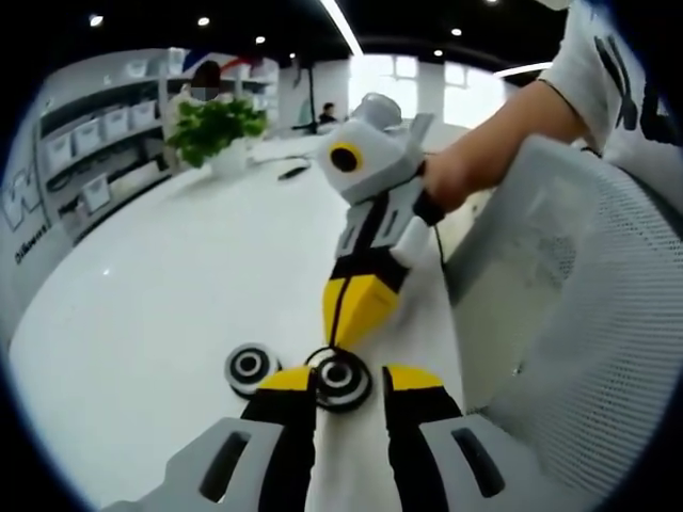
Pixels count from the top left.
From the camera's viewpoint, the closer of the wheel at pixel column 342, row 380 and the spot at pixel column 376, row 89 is the wheel at pixel column 342, row 380.
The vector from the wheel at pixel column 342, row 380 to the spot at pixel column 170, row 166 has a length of 2568 mm.
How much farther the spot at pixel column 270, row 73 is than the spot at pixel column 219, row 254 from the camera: 2488 mm.
